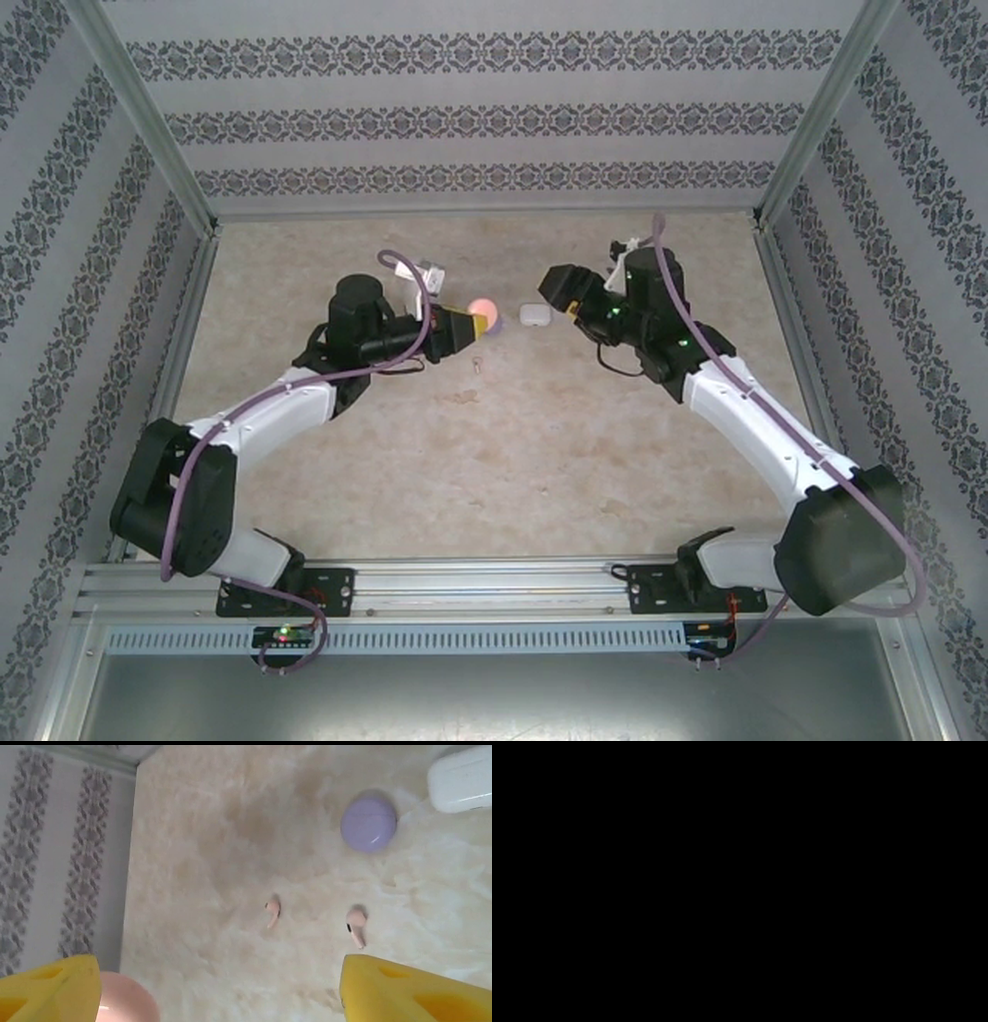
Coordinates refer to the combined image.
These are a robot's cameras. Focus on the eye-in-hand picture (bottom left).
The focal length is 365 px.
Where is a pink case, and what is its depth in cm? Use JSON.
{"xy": [121, 1017], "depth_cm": 15.5}
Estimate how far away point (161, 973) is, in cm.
58.4
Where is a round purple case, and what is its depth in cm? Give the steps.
Position in the image: (368, 822)
Edge pixels: (345, 809), (394, 834)
Size in the image = sqrt((394 - 345)**2 + (834 - 809)**2) = 55 px
Physical size ~ 4.8 cm
Depth = focal length * physical size / size in the image = 365 * 4.8 / 55 = 31.9 cm
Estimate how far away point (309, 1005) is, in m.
0.35
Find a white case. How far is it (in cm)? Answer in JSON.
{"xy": [472, 776], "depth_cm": 25.4}
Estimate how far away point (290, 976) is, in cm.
37.5
